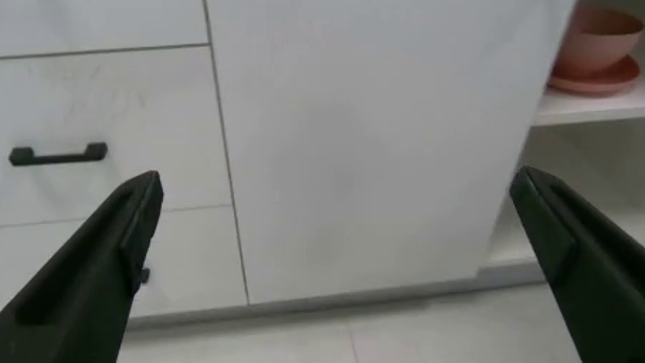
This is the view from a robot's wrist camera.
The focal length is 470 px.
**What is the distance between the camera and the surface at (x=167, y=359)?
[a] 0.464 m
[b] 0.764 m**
b

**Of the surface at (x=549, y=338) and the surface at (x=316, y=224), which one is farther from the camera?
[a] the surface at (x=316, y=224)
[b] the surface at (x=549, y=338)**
b

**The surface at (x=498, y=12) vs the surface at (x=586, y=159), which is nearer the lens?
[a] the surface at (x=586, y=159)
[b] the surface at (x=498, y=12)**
b

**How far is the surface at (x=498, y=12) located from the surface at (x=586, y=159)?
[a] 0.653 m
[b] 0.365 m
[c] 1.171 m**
a

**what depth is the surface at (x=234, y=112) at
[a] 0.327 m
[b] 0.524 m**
b

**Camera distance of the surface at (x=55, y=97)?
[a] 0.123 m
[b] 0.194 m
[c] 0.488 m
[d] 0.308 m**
c

